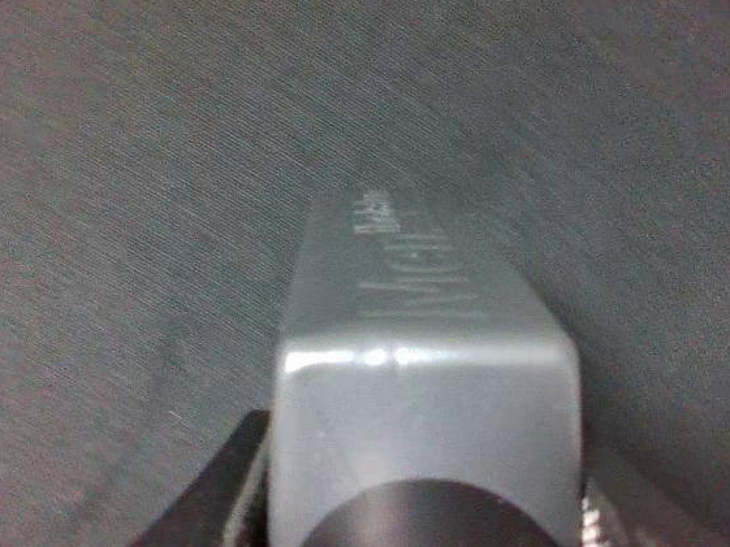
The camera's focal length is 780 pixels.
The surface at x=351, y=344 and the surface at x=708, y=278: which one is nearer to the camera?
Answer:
the surface at x=351, y=344
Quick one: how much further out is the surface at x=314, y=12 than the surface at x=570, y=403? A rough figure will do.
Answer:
19 centimeters
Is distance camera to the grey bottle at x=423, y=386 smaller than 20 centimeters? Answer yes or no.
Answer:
yes
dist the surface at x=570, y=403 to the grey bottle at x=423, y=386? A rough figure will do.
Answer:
2 centimeters
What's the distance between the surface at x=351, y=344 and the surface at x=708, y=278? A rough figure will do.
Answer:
25 centimeters
